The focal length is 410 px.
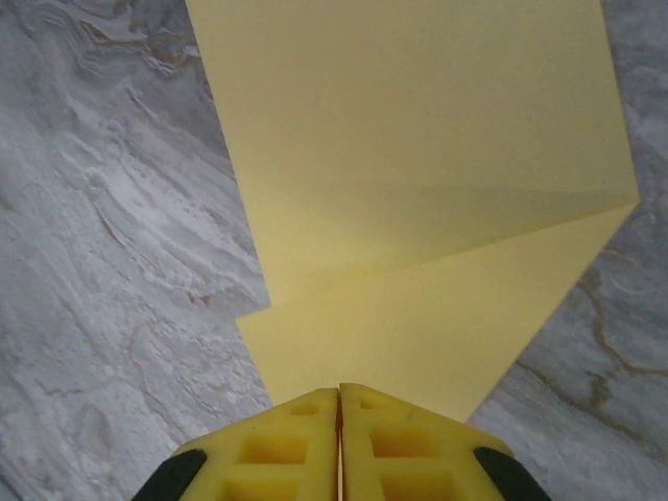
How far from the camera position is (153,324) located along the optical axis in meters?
0.174

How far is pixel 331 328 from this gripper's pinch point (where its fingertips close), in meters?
0.036

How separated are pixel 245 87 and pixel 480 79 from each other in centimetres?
7.3

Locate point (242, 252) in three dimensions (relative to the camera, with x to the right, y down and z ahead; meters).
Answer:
(-0.033, 0.000, 0.145)

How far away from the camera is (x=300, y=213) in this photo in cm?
12.8

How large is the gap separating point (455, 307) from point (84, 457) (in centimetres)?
21.9

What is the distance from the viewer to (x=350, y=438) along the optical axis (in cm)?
6.7

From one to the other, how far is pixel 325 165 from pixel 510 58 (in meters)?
0.056

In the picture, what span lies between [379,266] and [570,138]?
57 mm

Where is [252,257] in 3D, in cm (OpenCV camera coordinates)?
(-2.9, 0.2, 14.3)

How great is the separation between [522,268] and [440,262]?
20 millimetres

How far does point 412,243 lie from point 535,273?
0.032 metres

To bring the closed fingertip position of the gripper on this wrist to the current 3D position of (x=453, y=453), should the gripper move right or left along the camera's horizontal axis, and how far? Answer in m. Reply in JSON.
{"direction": "right", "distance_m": 0.017}

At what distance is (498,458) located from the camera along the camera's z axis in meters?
0.061

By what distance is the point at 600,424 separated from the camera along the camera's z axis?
0.098m

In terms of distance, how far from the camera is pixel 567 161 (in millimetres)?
95

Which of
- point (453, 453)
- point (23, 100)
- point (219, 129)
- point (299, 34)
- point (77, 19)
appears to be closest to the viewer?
point (453, 453)

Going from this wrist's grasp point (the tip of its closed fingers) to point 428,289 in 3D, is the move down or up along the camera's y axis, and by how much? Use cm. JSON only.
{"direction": "up", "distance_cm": 2.5}

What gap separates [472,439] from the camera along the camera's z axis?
2.61 inches

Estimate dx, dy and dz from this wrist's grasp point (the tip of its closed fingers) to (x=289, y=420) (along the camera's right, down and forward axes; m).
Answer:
(-0.009, -0.004, -0.019)

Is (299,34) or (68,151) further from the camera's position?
(68,151)

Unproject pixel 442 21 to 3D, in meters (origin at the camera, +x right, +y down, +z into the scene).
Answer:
(0.027, -0.059, 0.103)

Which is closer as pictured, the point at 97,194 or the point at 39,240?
the point at 97,194

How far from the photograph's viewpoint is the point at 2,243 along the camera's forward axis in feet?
0.758

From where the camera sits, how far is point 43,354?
0.733 ft

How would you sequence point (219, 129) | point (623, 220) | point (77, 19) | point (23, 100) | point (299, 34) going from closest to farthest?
1. point (623, 220)
2. point (299, 34)
3. point (219, 129)
4. point (77, 19)
5. point (23, 100)

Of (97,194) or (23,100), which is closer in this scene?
(97,194)
